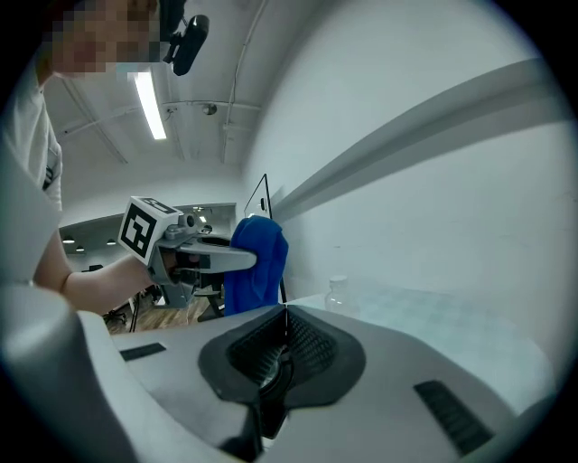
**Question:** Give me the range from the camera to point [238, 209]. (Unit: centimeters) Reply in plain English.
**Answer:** The camera is 284.0 cm from point [238, 209].

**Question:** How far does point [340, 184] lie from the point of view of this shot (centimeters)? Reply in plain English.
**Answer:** About 83.6 cm from the camera.

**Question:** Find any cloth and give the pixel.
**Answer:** [258, 263]

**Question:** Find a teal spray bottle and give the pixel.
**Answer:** I can't find the teal spray bottle in this picture.

